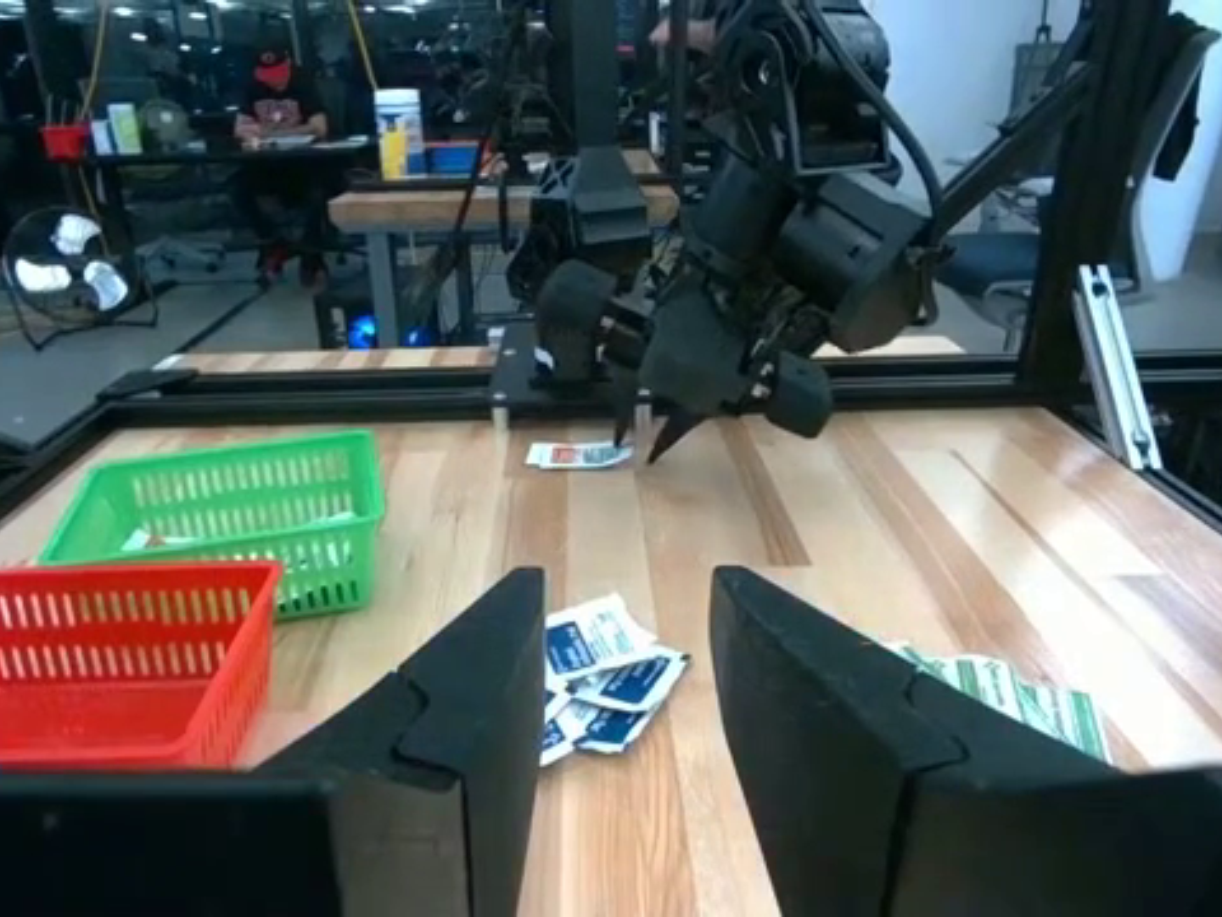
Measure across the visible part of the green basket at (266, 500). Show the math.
True size ≈ 15.1 cm
Edge pixels: (39, 560), (380, 517)
Apparent size = √((380 - 39)² + (560 - 517)²) = 344 px
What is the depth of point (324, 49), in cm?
363.0
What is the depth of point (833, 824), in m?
0.07
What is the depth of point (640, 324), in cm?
51.3
